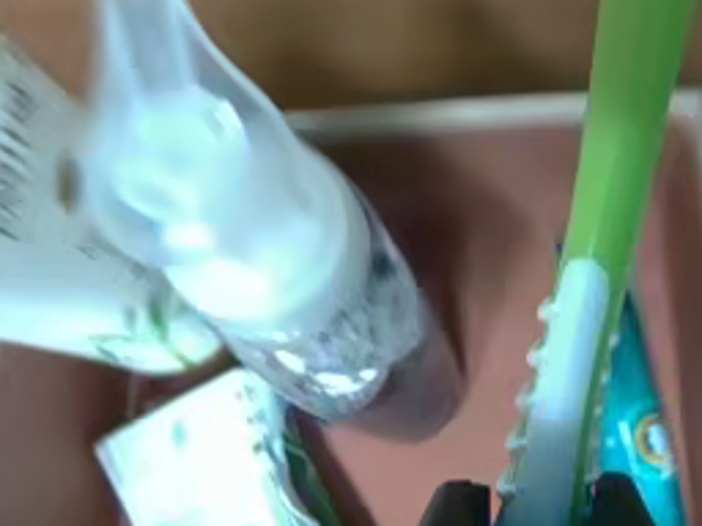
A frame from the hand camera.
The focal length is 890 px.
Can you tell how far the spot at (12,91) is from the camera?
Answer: 19.0 cm.
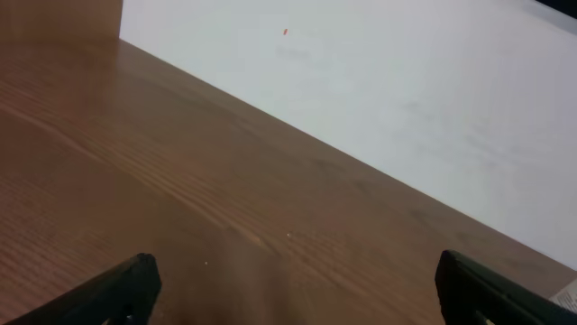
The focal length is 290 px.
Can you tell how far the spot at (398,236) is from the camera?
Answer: 44.7 cm.
